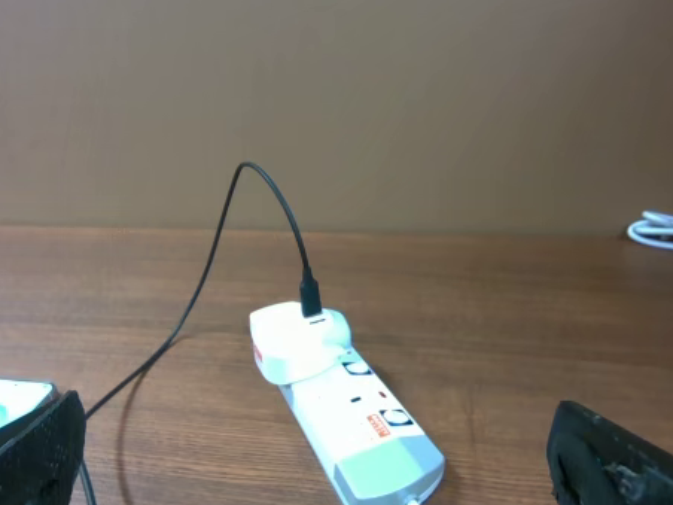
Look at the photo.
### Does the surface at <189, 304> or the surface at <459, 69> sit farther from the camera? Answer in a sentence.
Of the surface at <189, 304> and the surface at <459, 69>, the camera is farther from the surface at <459, 69>.

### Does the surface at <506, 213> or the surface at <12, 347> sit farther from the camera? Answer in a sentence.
Of the surface at <506, 213> and the surface at <12, 347>, the camera is farther from the surface at <506, 213>.

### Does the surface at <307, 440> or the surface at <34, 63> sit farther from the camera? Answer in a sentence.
Of the surface at <307, 440> and the surface at <34, 63>, the camera is farther from the surface at <34, 63>.

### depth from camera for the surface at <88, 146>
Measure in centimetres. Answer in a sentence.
The distance from the camera to the surface at <88, 146> is 62.3 centimetres.

